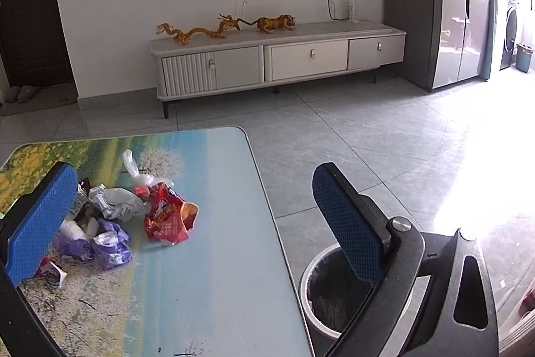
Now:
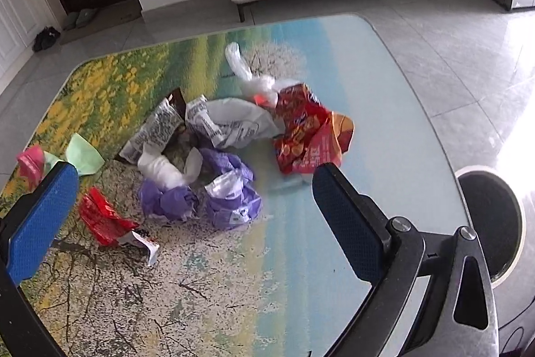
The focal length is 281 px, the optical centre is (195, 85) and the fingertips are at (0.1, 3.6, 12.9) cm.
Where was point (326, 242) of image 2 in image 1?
[173, 282]
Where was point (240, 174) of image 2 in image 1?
[116, 234]
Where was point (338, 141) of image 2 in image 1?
[184, 220]
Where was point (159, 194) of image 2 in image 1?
[68, 243]
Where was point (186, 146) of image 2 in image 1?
[89, 216]
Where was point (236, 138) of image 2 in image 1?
[119, 214]
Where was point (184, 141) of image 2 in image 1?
[88, 213]
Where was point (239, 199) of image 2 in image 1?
[113, 248]
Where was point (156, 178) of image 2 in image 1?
[68, 234]
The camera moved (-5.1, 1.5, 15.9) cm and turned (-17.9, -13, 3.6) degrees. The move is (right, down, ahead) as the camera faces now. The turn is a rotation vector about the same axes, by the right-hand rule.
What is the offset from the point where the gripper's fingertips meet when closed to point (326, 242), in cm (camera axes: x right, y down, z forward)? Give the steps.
Same point in image 1: (173, 282)
Lens distortion: too large to triangulate
Estimated depth ≈ 18.9 cm
Right of the camera ≈ 11.0 cm
Down from the camera ≈ 13.1 cm
From the fingertips = (right, down, depth) − fingertips = (11.0, 13.1, 18.9) − (0.1, 3.6, 12.9) = (10.9, 9.5, 6.0) cm
Would the fingertips close on that exact spot? no
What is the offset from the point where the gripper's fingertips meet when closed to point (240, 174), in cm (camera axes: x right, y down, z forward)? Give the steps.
Same point in image 1: (116, 234)
Lens distortion: too large to triangulate
Estimated depth ≈ 21.5 cm
Right of the camera ≈ 3.6 cm
Down from the camera ≈ 7.2 cm
From the fingertips = (right, down, depth) − fingertips = (3.6, 7.2, 21.5) − (0.1, 3.6, 12.9) = (3.5, 3.6, 8.6) cm
Would the fingertips close on that exact spot? no
